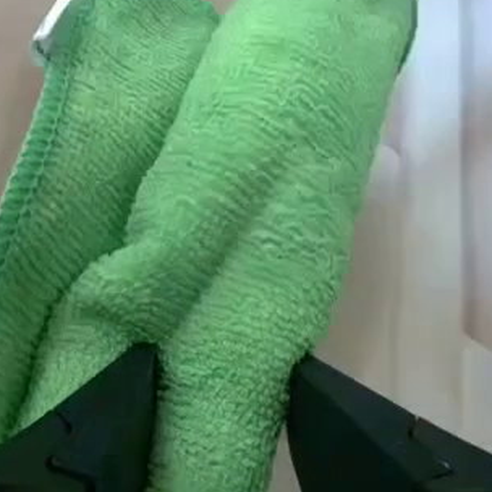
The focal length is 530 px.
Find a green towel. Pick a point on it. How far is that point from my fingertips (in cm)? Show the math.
Where the fingertips would meet: at (226, 376), depth ≈ 11.0 cm
Green towel: at (167, 241), depth ≈ 10.0 cm
Forward = object depth - fingertip depth = 10.0 - 11.0 = -1.0 cm
Right of the fingertips ≈ -1.2 cm
Down from the fingertips ≈ -2.7 cm
Total distance = √(forward² + right² + down²) = √((-1.0)² + (-1.2)² + (-2.7)²) = 3.1 cm
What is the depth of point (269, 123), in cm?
10.5
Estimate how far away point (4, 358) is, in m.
0.101
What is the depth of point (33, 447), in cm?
6.5
